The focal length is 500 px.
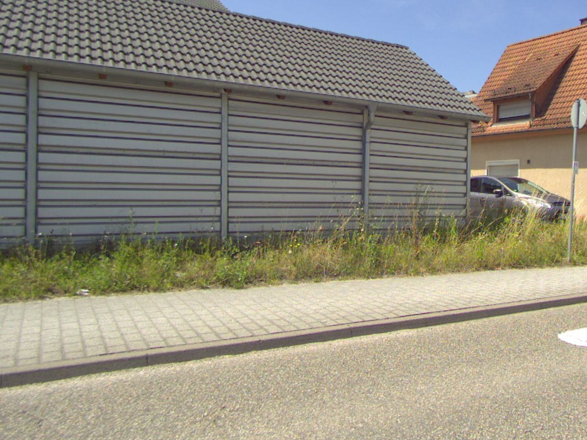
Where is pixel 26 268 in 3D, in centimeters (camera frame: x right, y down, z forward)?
(-327, 56, 671)

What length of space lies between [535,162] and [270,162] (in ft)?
48.7

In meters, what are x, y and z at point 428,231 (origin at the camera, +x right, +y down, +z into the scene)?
(2.64, 0.22, 9.52)

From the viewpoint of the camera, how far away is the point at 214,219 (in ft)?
28.1

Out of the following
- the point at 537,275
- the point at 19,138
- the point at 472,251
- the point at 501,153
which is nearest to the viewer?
the point at 19,138

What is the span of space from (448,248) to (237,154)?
4091 mm

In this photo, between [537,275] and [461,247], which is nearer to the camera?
[537,275]

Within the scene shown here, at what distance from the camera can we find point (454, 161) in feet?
34.7

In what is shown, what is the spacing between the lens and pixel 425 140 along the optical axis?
10.3 meters

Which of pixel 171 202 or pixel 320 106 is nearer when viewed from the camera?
pixel 171 202

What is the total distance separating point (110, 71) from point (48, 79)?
86 centimetres

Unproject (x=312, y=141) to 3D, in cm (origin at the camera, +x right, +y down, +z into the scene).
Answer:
(37, -140, 926)

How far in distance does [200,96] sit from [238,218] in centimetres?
205

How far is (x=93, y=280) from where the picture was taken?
21.9 feet

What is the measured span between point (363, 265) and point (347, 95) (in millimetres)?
2985

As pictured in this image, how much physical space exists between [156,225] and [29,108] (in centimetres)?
233

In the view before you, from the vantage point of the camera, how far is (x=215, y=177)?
8.54 metres

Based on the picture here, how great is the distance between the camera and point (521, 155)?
20014 mm

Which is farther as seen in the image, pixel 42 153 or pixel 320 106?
pixel 320 106

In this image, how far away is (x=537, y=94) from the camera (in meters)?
19.8

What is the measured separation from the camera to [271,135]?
8865 millimetres

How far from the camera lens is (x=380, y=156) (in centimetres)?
975

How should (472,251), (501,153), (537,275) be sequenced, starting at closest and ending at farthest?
1. (537,275)
2. (472,251)
3. (501,153)
